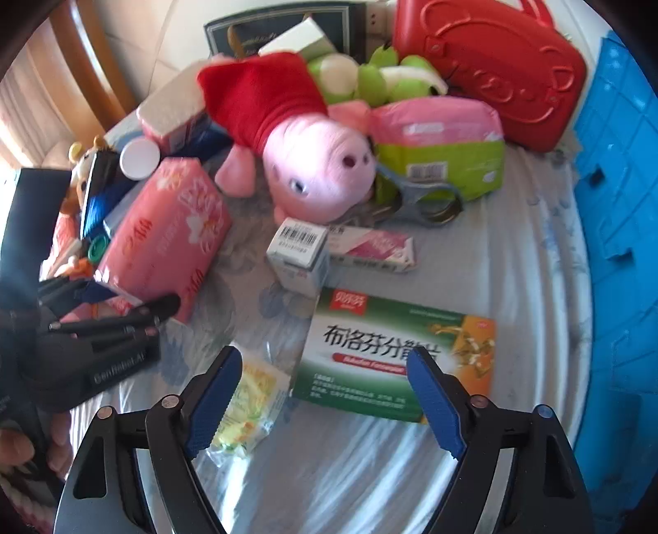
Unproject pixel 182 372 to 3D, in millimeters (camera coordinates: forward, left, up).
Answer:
(174, 116, -76)

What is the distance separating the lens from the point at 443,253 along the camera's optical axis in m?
0.203

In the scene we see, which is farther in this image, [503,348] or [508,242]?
[508,242]

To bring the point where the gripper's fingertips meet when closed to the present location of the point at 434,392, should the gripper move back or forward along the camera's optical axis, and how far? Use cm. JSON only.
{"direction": "back", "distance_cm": 4.7}

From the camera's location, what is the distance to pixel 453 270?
19.6 cm

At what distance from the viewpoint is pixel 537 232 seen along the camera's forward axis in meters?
0.202

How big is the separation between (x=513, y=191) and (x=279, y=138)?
268mm

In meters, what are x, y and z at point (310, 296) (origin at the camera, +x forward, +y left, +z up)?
(0.195, 0.011, -0.013)

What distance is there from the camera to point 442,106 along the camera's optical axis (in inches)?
6.34

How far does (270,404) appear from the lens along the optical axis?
0.159m

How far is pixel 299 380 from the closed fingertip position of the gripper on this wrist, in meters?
0.045

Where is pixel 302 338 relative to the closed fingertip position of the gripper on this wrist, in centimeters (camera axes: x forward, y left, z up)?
(5.4, 1.8, -0.6)

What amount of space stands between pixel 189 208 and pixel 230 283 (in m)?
0.073

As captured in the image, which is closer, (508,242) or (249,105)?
(249,105)

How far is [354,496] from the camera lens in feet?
0.425

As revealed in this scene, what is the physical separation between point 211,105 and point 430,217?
0.219m

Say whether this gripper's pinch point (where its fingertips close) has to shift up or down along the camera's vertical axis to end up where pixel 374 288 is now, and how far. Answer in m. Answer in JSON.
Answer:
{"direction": "up", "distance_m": 0.030}

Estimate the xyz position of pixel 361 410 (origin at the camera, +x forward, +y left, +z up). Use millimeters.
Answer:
(146, -24, -83)

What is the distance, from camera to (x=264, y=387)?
161mm

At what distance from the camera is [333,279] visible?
0.661 feet

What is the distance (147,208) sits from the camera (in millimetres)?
142

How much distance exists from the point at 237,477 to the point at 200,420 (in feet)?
0.407

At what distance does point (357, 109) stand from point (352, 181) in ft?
0.329

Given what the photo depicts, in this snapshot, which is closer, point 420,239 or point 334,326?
point 334,326

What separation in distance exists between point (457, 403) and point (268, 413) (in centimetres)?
13.2
